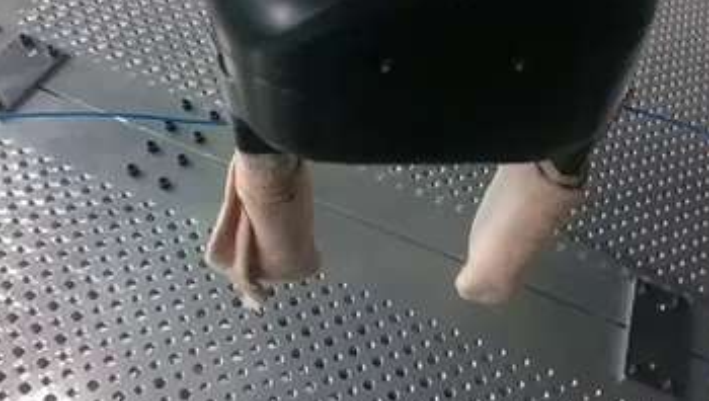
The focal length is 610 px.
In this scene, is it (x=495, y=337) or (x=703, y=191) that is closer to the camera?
(x=495, y=337)

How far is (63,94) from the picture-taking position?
0.581 meters

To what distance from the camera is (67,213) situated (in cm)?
51.0

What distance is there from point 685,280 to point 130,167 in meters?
0.510

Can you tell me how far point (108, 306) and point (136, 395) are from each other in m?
0.075

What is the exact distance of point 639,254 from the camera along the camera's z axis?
22.51 inches

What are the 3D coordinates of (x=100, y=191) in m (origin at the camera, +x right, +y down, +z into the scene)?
(-0.215, -0.008, 0.526)

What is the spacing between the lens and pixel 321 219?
0.543 m

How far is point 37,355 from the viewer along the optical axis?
1.442 ft

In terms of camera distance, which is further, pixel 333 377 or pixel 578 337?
pixel 578 337

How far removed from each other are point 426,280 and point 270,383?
157mm

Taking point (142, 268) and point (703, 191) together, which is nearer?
point (142, 268)

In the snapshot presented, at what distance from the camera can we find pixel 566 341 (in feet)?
1.667

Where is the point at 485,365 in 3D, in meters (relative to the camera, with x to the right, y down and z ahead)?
(0.104, 0.132, 0.485)

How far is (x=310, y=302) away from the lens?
49.4 cm

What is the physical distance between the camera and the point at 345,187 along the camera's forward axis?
0.568 metres

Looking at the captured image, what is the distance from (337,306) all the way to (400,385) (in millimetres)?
80

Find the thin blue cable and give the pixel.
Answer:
[77,116]
